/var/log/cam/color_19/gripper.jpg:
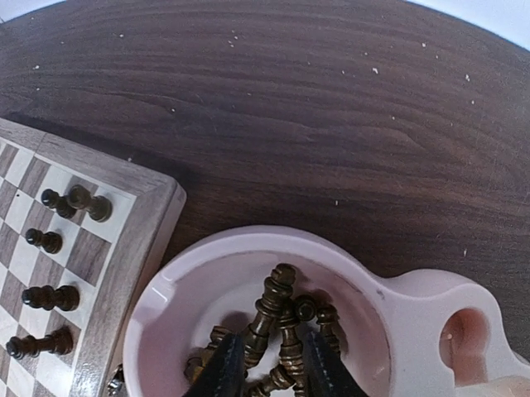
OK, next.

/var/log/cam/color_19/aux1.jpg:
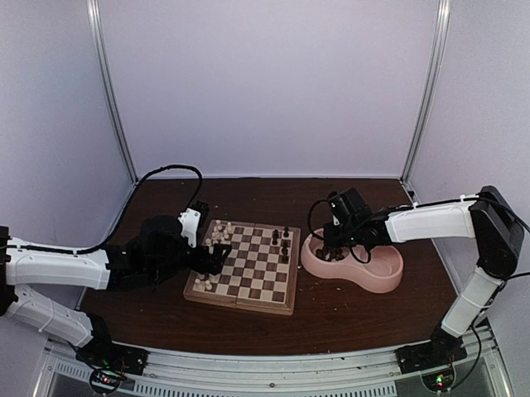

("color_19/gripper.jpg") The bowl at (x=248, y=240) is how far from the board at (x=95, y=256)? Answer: About 10.5 cm.
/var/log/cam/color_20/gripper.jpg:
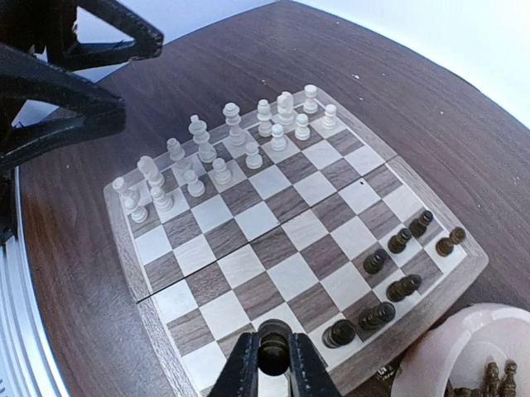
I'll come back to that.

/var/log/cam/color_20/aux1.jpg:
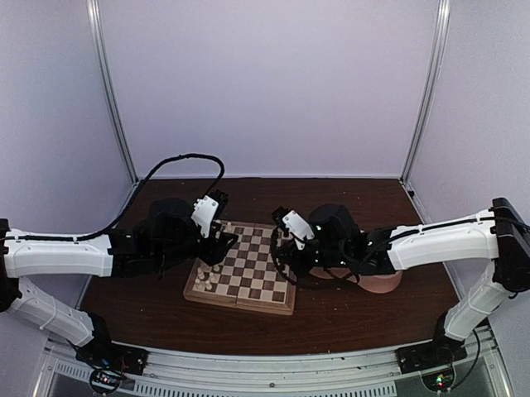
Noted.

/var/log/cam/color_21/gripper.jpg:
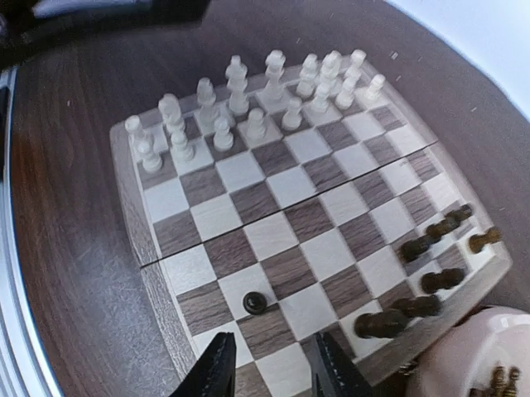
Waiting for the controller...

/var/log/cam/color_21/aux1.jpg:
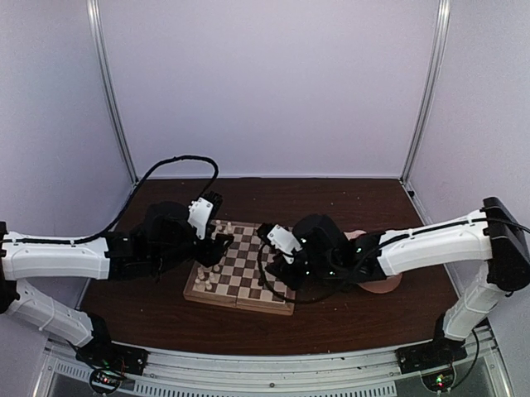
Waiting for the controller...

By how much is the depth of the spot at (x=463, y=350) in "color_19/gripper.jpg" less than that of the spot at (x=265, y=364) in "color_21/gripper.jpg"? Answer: 4.3 cm.
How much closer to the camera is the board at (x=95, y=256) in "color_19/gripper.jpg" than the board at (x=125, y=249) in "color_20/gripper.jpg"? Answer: 8.2 cm.
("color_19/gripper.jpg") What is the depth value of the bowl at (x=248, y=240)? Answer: About 12.8 cm.
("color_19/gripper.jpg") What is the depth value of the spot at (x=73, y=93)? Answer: About 23.3 cm.
